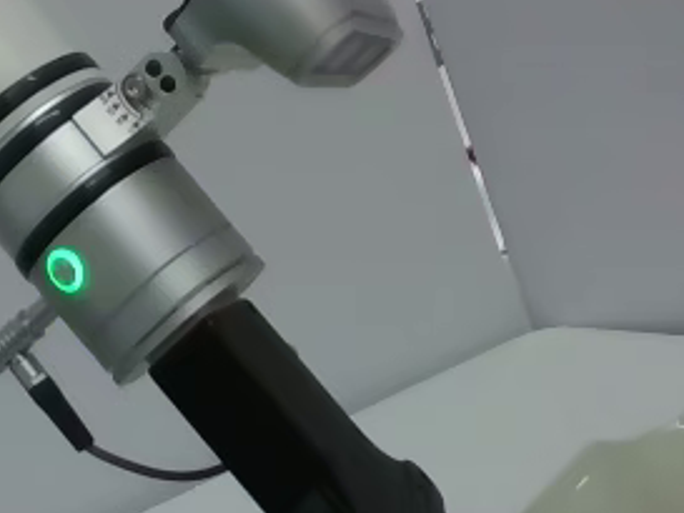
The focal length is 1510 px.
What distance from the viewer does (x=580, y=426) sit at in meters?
0.80

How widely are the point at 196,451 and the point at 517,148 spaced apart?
0.28 meters

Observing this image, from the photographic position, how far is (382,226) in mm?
999

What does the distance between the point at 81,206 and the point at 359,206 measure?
0.60 meters

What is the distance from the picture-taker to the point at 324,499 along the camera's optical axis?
39.2 centimetres

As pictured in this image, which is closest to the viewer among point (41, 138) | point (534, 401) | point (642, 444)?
point (41, 138)

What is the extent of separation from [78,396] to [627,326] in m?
0.34

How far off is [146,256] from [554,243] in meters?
0.61

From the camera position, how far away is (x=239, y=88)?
3.150 feet

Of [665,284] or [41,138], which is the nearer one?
[41,138]

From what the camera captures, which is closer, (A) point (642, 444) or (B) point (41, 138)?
(B) point (41, 138)

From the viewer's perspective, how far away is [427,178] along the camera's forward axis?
1010mm

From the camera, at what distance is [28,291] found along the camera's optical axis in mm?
915

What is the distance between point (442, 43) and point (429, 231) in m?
0.12

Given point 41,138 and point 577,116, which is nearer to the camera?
point 41,138

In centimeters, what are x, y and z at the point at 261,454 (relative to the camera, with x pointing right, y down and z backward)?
(-2.1, 5.2, -39.8)

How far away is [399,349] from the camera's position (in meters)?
1.00

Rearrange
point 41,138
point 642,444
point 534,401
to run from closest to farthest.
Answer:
point 41,138 → point 642,444 → point 534,401

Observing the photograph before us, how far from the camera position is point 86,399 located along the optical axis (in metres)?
0.93

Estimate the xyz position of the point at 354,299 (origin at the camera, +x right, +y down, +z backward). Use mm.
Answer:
(8, 28, -993)

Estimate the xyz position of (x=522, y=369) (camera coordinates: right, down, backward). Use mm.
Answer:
(111, 70, -949)

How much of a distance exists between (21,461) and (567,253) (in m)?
0.37

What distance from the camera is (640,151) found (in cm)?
88.5
